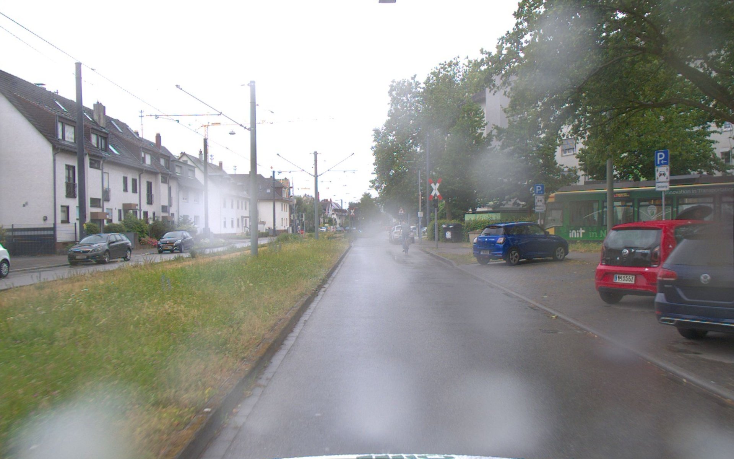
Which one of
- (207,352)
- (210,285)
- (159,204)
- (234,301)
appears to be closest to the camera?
(207,352)

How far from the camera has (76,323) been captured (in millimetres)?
8287

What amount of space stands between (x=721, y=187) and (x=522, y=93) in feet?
36.3

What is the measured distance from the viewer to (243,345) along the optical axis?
676 cm

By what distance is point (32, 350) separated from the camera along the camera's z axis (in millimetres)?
6343

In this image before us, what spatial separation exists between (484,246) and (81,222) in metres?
33.7

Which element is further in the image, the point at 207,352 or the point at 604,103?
the point at 604,103

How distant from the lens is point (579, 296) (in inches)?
508

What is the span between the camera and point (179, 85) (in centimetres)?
2490

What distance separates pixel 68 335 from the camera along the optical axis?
7273 mm

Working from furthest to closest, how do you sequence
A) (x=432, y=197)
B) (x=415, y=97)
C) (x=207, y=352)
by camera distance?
(x=415, y=97) > (x=432, y=197) > (x=207, y=352)

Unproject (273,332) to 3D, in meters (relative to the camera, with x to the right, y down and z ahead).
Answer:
(-1.30, 1.33, 8.05)

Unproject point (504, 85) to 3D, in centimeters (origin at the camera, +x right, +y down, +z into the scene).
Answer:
(441, -448, 2067)

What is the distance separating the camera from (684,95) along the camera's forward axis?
24736 millimetres

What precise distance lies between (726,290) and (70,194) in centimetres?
4438

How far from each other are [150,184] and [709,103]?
49.5m

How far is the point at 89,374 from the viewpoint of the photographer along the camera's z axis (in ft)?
16.3

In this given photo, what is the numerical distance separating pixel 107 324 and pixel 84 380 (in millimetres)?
2791

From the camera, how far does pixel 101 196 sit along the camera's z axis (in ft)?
155

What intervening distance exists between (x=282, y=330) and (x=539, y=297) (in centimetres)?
678

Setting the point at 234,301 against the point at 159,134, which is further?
the point at 159,134

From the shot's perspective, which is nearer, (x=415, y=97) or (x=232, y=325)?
(x=232, y=325)

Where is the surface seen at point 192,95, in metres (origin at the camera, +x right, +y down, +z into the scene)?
(-7.28, -5.01, 24.95)
